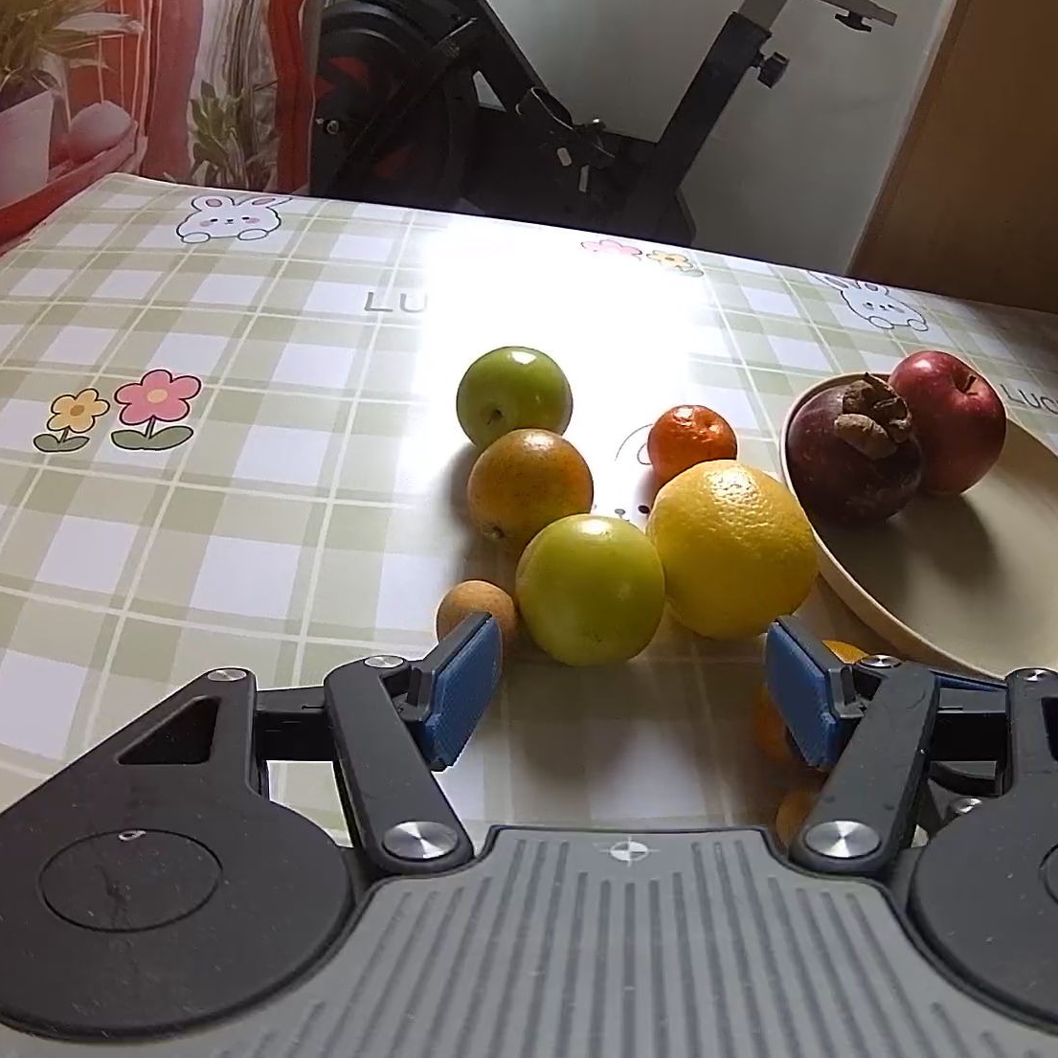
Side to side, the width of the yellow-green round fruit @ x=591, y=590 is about 4.5cm.
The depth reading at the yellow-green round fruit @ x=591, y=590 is 19.9cm.
